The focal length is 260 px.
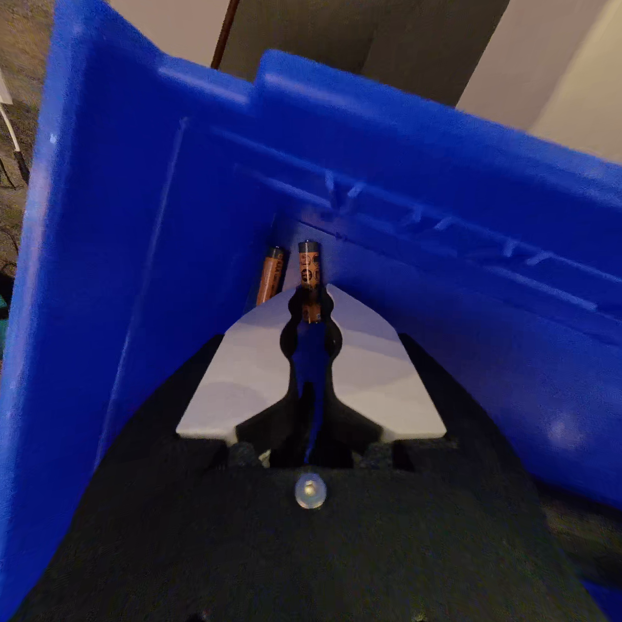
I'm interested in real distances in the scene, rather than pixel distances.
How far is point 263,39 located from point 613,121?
16.8 centimetres

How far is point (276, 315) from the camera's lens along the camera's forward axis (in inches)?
4.08

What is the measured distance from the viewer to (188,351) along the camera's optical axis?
0.12 metres

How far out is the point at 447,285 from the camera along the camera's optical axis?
0.14 metres

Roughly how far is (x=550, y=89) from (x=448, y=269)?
0.318 ft

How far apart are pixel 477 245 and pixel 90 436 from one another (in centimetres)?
13.1

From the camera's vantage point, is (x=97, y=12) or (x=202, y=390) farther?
(x=202, y=390)

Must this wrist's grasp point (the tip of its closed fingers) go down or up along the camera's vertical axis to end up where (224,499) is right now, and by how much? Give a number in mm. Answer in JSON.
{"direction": "down", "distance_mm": 45}

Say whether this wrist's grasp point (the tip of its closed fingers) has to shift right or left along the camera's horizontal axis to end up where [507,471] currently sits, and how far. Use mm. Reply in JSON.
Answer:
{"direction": "right", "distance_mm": 41}

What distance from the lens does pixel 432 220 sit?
65 mm

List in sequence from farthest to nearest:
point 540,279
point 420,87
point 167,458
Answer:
point 420,87, point 540,279, point 167,458

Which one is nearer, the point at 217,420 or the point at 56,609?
the point at 56,609

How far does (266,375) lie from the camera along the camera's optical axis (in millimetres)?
77

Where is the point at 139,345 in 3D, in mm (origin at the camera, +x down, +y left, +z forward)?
(12, 58, 88)

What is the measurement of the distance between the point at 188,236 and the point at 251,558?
0.278 ft

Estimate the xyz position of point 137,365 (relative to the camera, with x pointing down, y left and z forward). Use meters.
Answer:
(0.019, 0.060, 0.090)

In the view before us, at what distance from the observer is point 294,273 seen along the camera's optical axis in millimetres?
147

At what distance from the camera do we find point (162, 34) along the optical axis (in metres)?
0.14

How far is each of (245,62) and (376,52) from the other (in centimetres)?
6.6

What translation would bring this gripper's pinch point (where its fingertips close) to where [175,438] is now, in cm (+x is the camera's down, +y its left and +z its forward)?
(4.0, 3.3, -8.1)

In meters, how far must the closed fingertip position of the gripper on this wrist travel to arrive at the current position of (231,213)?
0.06

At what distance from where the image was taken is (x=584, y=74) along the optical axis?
4.54 inches

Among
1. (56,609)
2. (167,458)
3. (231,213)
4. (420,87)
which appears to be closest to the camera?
(56,609)

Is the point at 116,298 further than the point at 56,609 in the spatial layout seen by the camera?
Yes

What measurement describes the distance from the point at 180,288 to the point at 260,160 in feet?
0.17

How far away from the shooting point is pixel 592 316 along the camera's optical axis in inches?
3.72

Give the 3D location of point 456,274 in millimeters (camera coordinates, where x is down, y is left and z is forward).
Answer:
(-16, -64, 114)
